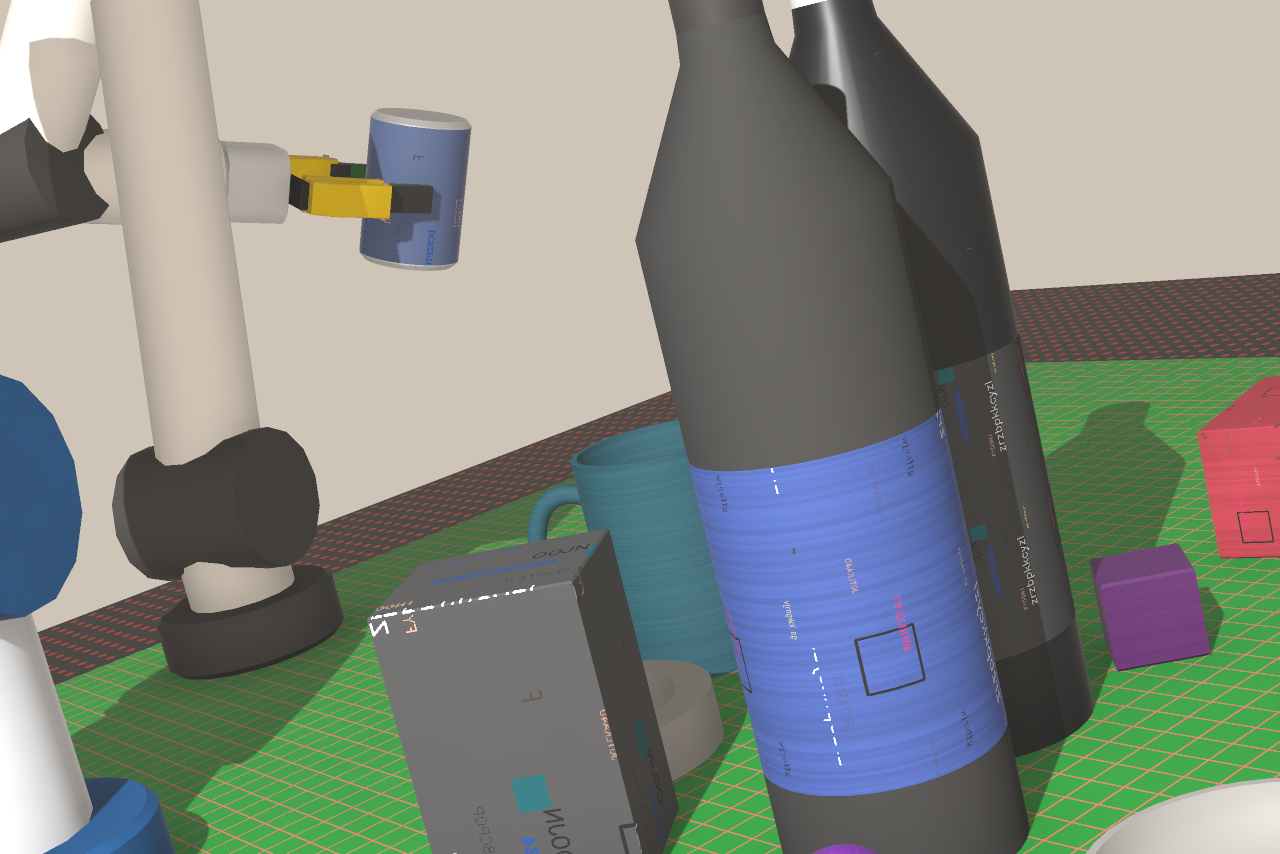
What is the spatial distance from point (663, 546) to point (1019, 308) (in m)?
5.592

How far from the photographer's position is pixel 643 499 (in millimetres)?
870

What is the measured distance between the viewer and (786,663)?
0.612 meters

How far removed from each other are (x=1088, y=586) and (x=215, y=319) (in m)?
0.535

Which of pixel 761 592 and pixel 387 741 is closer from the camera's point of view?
pixel 761 592

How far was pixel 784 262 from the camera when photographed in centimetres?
57.8

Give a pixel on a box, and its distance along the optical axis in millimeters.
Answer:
(526, 702), 668 millimeters

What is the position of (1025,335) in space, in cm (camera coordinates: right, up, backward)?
(121.2, 28.8, -580.6)

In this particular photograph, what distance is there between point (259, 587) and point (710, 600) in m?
0.348

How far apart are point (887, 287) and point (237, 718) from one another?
21.61 inches

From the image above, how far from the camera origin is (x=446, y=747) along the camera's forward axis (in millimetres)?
677

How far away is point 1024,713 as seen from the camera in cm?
70.9

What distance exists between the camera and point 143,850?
0.774m

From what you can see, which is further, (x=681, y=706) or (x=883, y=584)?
(x=681, y=706)

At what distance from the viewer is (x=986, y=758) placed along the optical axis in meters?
0.623

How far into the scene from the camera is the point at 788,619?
607mm

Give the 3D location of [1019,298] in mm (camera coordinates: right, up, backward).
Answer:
(1333, 451, -6489)

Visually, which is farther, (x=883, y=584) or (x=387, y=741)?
(x=387, y=741)
